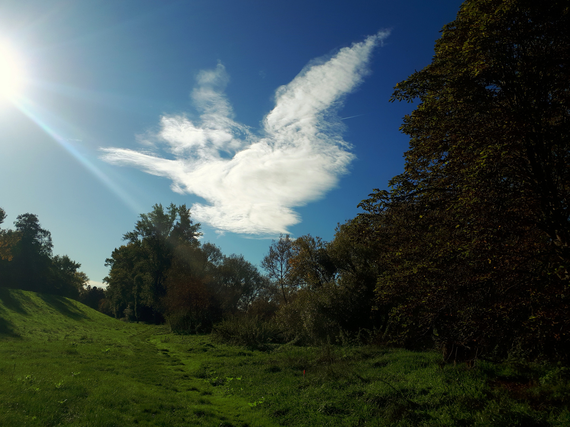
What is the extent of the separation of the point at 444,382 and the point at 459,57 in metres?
9.72

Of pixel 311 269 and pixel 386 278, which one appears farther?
pixel 311 269

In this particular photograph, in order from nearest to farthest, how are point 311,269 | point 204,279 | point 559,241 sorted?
point 559,241
point 311,269
point 204,279

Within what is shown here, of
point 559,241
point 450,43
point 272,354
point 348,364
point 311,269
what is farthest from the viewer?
point 311,269

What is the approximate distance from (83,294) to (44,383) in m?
86.1

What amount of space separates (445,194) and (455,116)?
229cm

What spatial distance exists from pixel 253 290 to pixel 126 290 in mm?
27443

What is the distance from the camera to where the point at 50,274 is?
154ft

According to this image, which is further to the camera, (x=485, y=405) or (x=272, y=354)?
(x=272, y=354)

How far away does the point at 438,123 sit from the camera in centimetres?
842

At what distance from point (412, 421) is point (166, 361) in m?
13.8

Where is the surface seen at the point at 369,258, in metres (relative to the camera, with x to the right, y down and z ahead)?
(6.73, 3.59, 22.27)

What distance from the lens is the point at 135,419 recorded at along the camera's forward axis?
6.98 meters

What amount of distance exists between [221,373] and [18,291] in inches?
1201

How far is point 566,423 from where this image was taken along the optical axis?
5469mm

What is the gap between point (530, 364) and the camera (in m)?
8.63

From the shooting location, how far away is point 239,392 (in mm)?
10688

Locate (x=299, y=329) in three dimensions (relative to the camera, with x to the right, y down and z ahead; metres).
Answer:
(1.28, 10.07, 24.05)

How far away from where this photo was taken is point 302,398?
9.61m

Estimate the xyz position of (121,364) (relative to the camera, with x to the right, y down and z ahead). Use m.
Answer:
(-7.76, 7.16, 13.19)

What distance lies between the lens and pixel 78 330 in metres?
24.5

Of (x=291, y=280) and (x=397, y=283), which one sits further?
(x=291, y=280)

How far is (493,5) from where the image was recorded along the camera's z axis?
6.61 meters
